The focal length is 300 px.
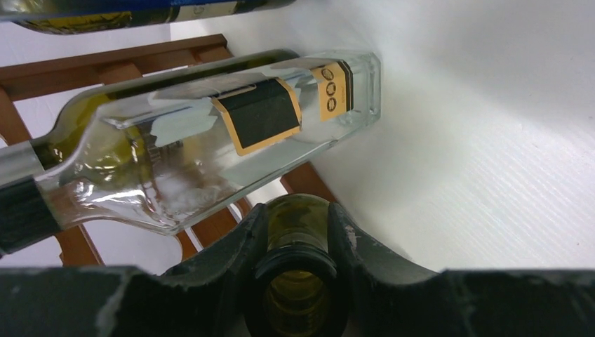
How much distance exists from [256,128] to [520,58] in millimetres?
156

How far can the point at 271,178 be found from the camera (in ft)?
0.61

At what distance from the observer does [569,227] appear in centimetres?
18.9

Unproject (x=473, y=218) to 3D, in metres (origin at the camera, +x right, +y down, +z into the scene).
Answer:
(0.133, 0.039, 0.235)

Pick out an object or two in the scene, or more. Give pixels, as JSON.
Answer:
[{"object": "olive-green wine bottle", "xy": [298, 225]}]

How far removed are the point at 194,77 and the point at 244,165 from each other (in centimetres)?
11.5

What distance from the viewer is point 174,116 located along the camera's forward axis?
0.14m

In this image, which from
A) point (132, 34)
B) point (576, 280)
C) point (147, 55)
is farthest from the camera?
point (132, 34)

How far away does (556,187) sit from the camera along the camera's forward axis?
186 mm

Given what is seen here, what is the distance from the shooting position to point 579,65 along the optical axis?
0.16 metres

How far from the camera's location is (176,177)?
5.68 inches

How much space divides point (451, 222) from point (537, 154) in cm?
8.7

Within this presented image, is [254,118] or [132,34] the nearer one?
[254,118]

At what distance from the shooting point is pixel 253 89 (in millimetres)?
170

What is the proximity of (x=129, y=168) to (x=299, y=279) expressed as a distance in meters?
0.09

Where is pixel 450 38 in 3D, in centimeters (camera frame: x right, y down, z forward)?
(9.6, -8.5, 19.6)

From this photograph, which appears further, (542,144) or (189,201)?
(542,144)

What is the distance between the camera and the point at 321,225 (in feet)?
0.43
